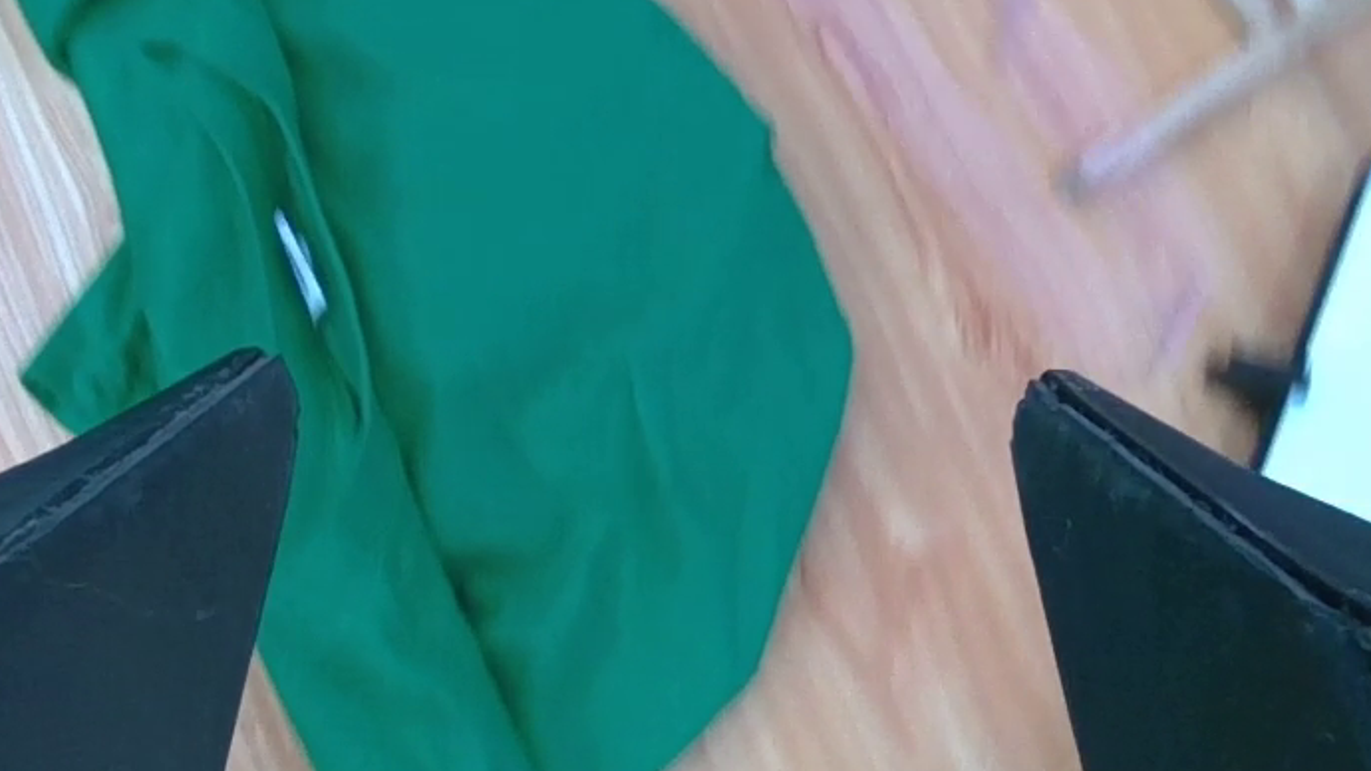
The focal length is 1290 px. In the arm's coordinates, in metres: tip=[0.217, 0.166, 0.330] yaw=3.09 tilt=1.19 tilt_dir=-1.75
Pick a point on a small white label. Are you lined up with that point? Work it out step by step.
Small white label: pixel (293, 247)
Where the gripper would land if it went straight down: (420, 551)
Error right in the image ≈ -0.045 m
Error up in the image ≈ 0.094 m
Image right, in the arm's axes = (cos(yaw), sin(yaw)) = (cos(3.09), sin(3.09)) = (-0.999, 0.052)
Image up, in the arm's axes = (-sin(yaw), cos(yaw)) = (-0.052, -0.999)
Move = error right × image right + error up × image up = -0.045 × (-0.999, 0.052) + 0.094 × (-0.052, -0.999) = (0.040, -0.096) m
New position = tip + move = (0.217, 0.166) + (0.040, -0.096) = (0.257, 0.070) m
Distance to move = √(0.040² + (-0.096)²) = 0.104 m
Lined up (within 0.02 m)? 0.104 ≥ 0.02, so no
